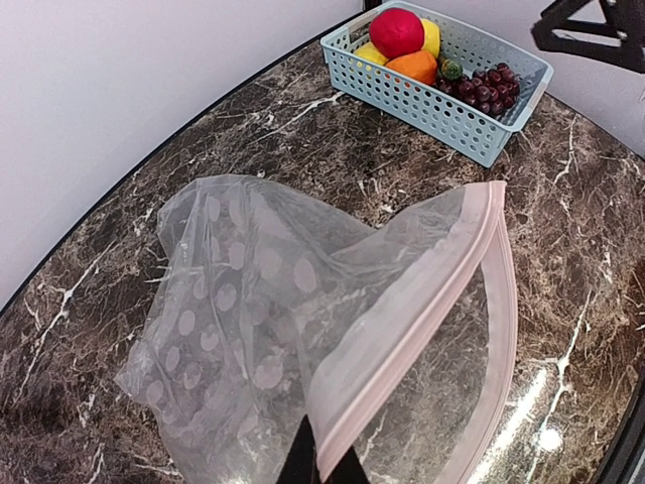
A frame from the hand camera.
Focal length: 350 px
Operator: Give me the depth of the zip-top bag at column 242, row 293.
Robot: 35.9 cm
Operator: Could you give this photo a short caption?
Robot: A clear dotted bag with a pink edge stands open on a dark marbled surface near a basket of fruit.
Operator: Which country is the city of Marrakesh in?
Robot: Morocco
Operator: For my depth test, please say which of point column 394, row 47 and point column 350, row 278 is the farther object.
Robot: point column 394, row 47
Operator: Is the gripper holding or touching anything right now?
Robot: It seems to be gripping the pink edge of the bag.
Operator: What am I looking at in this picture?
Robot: A robot's-eye view of a dark brown marbled surface with a see-through polka-dot bag in front and a light blue basket of fruit, including grapes, behind it.
